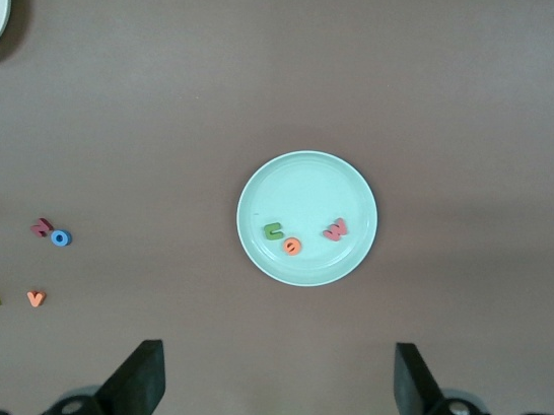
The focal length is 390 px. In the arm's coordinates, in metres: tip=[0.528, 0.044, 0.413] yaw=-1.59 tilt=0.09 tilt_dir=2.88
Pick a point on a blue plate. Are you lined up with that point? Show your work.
Blue plate: at (302, 191)
Where the gripper would land: (305, 191)
Gap right in the picture: about -0.003 m
Gap up in the picture: about 0.000 m
Picture right, in the arm's axes = (cos(yaw), sin(yaw)) = (cos(-1.59), sin(-1.59)) = (-0.019, -1.000)
Picture up, in the arm's axes = (-sin(yaw), cos(yaw)) = (1.000, -0.019)
Move = gap right * picture right + gap up * picture up = -0.003 * (-0.019, -1.000) + 0.000 * (1.000, -0.019) = (0.000, 0.003) m
New position = tip + move = (0.528, 0.044) + (0.000, 0.003) = (0.528, 0.047) m
Distance to move = sqrt(0.000^2 + 0.003^2) = 0.003 m
Lined up (within 0.02 m)? 0.003 < 0.02, so yes
